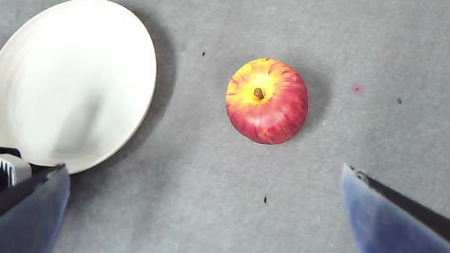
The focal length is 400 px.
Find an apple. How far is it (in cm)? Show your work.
Position in the image: (266, 90)
Endpoints: (266, 57), (266, 143)
Size in the image = 143 - 57 = 86 px
True size ≈ 7.2 cm
Depth = focal length * true size / size in the image = 400 * 7.2 / 86 = 33.5 cm
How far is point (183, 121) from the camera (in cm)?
40.0
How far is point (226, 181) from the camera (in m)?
0.368
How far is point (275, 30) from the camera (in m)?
0.415
